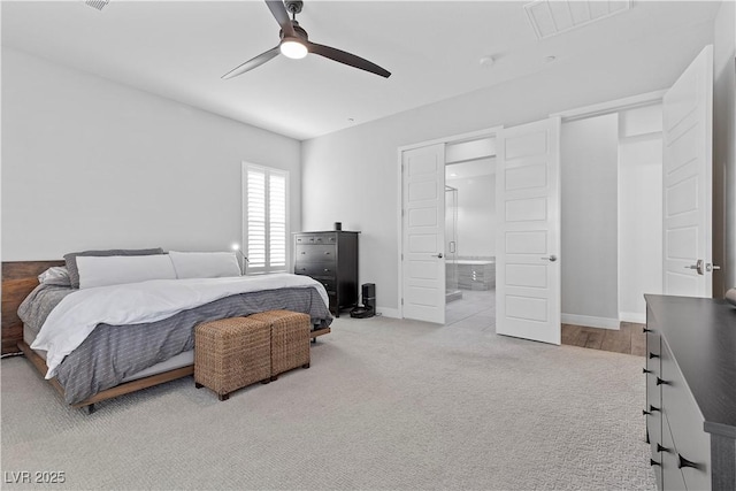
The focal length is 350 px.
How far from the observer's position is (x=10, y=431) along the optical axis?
1985 mm

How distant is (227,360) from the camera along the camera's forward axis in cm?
244

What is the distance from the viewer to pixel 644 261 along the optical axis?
15.7 feet

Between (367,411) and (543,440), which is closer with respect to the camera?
(543,440)

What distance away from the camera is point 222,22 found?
2.95 m

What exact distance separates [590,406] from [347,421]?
1617mm

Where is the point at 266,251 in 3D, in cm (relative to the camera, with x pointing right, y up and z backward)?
(-168, -9, -570)

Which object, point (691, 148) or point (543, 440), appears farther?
point (691, 148)

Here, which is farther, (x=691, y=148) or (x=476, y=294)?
(x=476, y=294)

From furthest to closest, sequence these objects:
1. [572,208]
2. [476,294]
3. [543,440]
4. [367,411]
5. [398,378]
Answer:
1. [476,294]
2. [572,208]
3. [398,378]
4. [367,411]
5. [543,440]

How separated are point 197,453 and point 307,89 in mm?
3857

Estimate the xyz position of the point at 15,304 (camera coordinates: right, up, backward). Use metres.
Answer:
(-3.40, -0.57, -3.33)

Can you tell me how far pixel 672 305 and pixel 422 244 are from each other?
3329mm

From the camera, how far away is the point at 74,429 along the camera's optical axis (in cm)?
203

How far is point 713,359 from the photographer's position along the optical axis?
85 centimetres

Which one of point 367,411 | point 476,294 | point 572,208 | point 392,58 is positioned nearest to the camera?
point 367,411

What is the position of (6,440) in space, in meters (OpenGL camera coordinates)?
(-1.98, -1.07, -1.89)

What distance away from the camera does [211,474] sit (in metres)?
1.65

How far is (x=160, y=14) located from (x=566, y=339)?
503cm

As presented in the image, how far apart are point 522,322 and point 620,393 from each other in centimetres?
143

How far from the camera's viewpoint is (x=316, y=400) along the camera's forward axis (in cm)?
241

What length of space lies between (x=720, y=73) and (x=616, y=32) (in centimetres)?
92

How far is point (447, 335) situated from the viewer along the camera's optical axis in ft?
13.5
